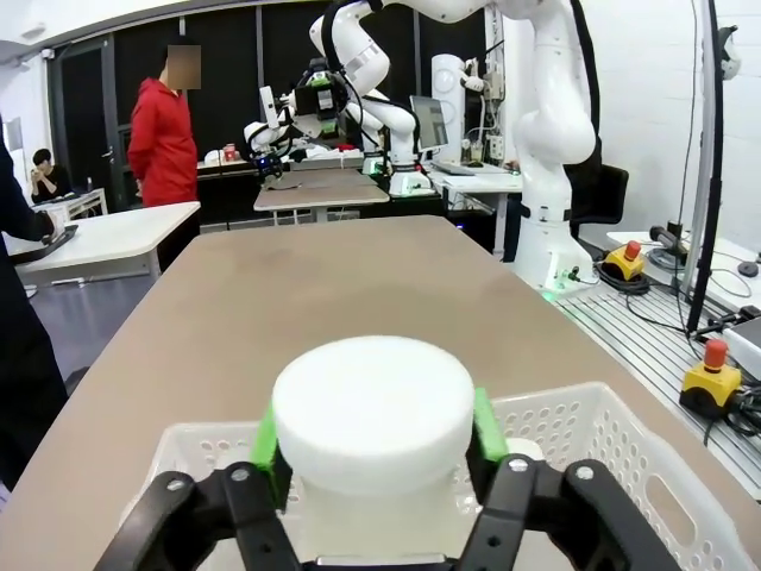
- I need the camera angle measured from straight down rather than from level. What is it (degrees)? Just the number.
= 68
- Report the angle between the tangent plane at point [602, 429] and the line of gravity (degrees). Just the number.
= 7
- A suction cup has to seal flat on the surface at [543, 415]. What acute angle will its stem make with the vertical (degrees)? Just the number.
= 81
